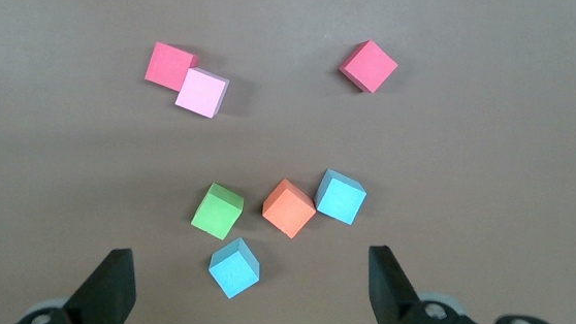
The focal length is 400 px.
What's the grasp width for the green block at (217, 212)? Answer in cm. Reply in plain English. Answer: A grasp on the green block at (217, 212) requires a jaw opening of about 6.0 cm.
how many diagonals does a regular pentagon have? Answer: A regular pentagon has five diagonals.
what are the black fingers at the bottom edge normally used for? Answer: They're used for grasping and holding objects.
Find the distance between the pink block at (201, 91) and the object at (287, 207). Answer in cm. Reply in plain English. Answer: The straight-line distance between the pink block at (201, 91) and the object at (287, 207) is 22.6 cm.
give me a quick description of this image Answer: Several colored cubes are scattered on a plain grey-brown surface, with dark gripper fingers visible at the bottom corners.
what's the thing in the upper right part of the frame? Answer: It's a pink cube-shaped block.
